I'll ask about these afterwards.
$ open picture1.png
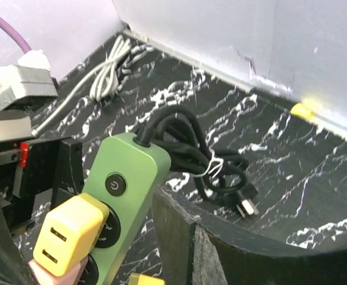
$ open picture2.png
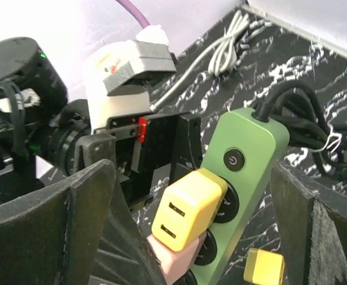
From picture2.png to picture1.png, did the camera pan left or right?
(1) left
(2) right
2

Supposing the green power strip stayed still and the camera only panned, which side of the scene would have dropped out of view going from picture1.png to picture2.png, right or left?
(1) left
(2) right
2

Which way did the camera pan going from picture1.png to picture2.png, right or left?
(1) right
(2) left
2

